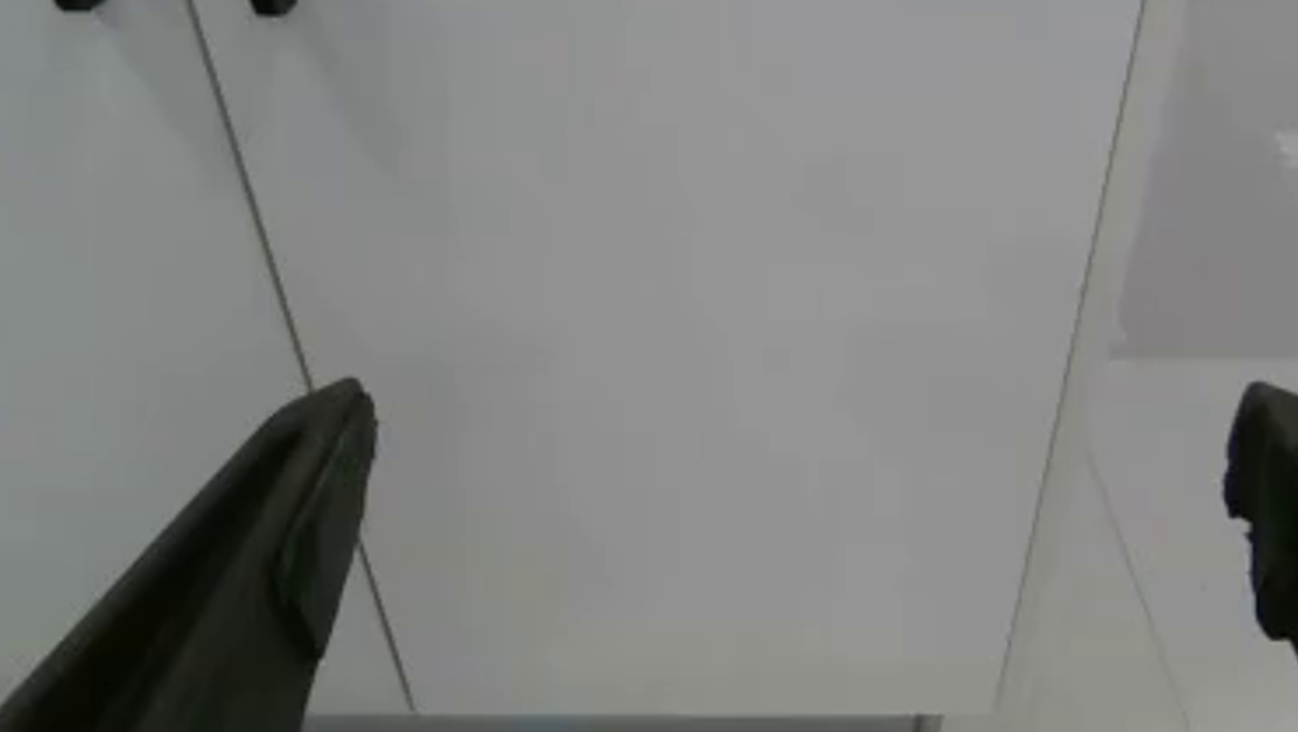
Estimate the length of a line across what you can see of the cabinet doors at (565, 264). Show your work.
True span ~ 37.2 cm
Edge pixels: (278, 264), (1086, 264)
Span in pixels = 1086 - 278 = 808 px
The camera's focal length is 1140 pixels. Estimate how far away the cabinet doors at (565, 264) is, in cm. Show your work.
Depth = focal length * true span / span in pixels = 1140 * 37.2 / 808 = 52.5 cm
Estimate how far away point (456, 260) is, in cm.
52.6
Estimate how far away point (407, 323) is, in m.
0.551
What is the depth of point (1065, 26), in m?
0.444
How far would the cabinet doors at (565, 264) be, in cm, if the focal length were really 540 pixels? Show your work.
Depth = focal length * true span / span in pixels = 540 * 37.2 / 808 = 24.9 cm
